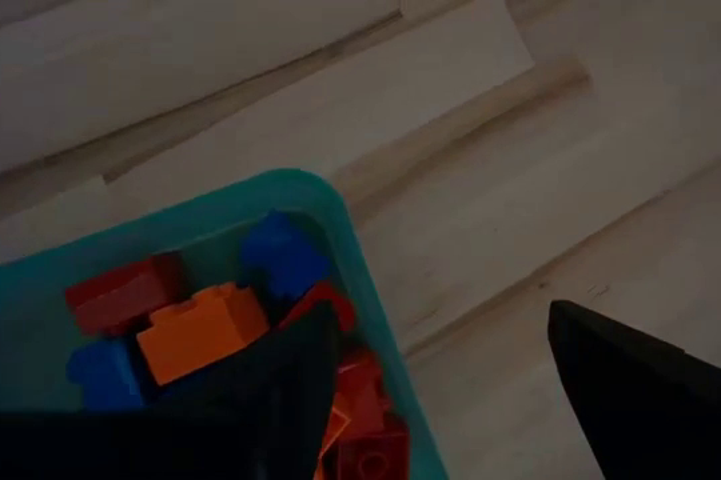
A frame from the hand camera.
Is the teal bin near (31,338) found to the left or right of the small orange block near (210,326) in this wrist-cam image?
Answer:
left
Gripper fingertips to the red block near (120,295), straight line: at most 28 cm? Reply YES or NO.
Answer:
YES.
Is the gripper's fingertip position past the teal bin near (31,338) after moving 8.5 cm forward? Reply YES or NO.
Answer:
YES.
